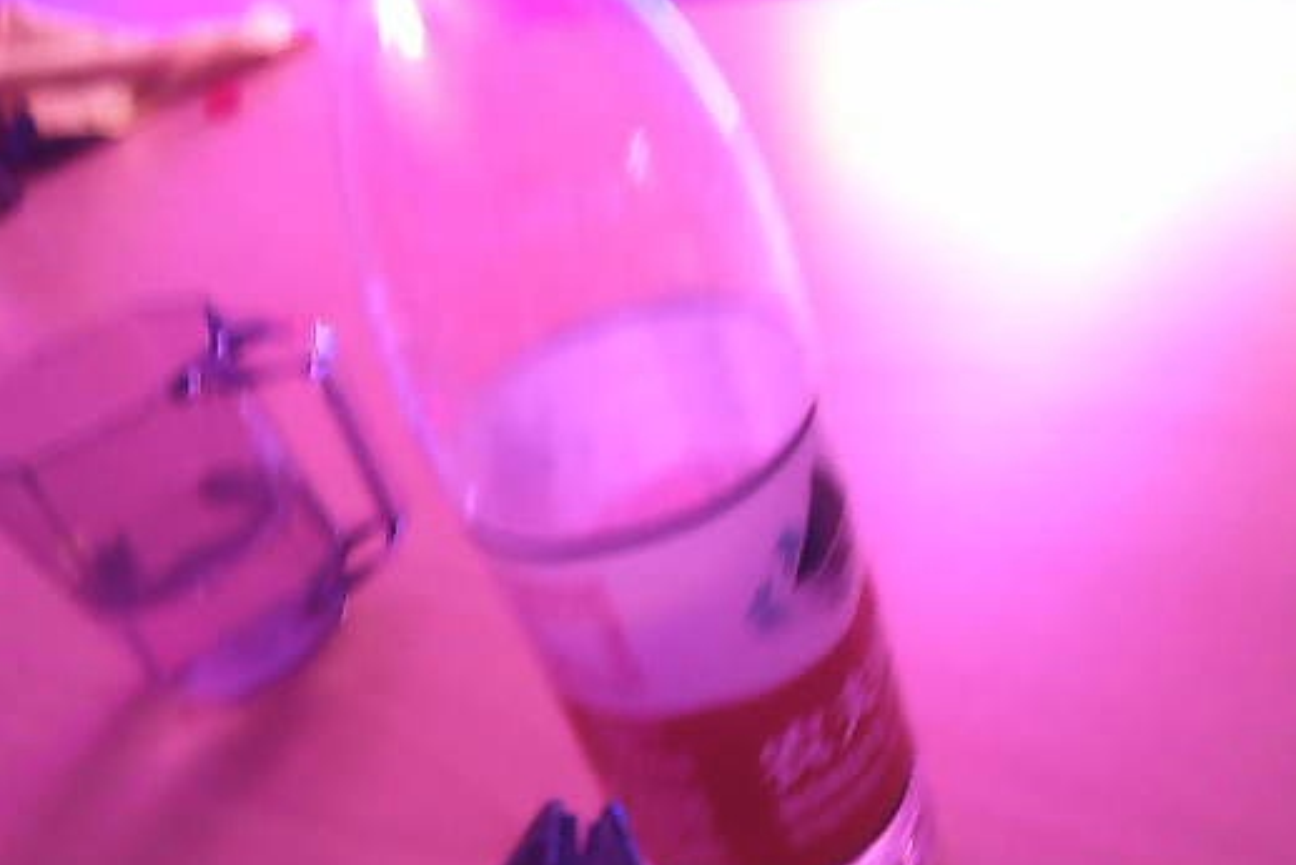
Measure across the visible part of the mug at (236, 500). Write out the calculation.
Real size ≈ 12.0 cm
Opposite edges: (61, 332), (345, 605)
Size in the image = sqrt((345 - 61)^2 + (605 - 332)^2) = 394 px
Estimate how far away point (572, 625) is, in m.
0.170
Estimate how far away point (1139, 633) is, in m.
0.281
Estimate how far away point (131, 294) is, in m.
0.658
